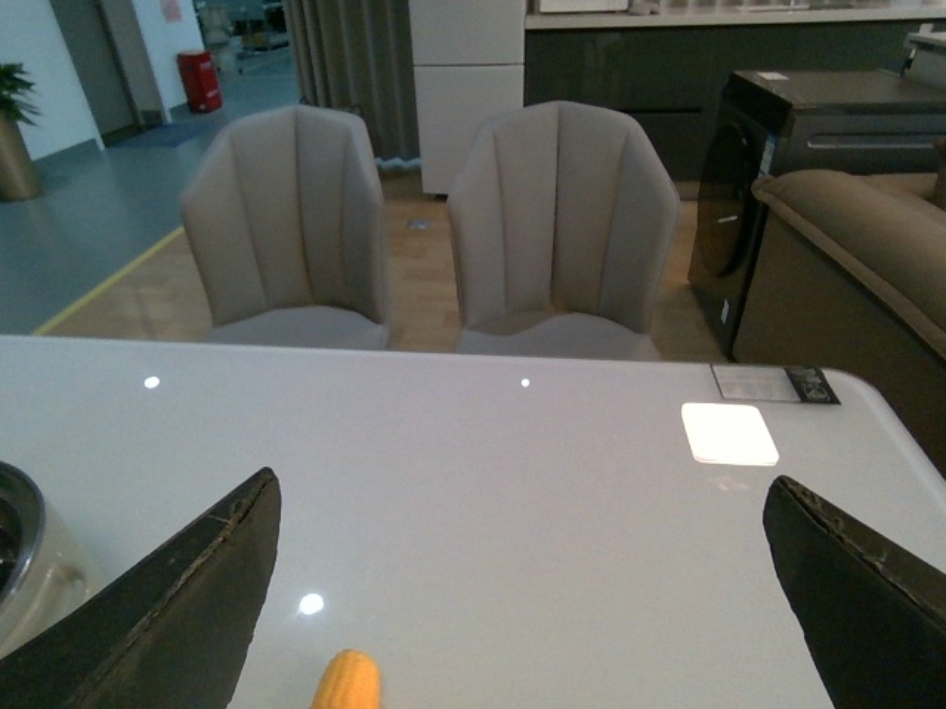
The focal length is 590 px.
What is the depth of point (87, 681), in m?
0.058
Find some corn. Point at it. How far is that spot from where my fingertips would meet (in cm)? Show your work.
Where the fingertips would meet: at (519, 493), depth ≈ 10.0 cm
Corn: at (349, 686), depth ≈ 37.1 cm
Ahead = object depth − fingertip depth = 37.1 − 10.0 = 27.1 cm
Right of the fingertips ≈ -8.7 cm
Down from the fingertips ≈ 18.4 cm
Total distance = √(ahead² + right² + down²) = √(27.1² + (-8.7)² + 18.4²) = 33.9 cm
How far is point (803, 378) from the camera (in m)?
0.736
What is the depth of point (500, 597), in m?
0.486
